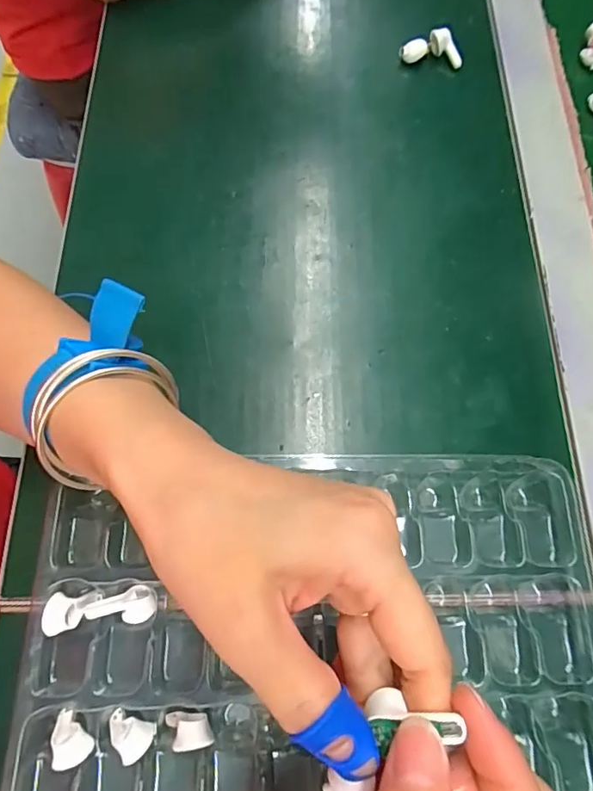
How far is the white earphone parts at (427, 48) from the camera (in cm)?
37.0
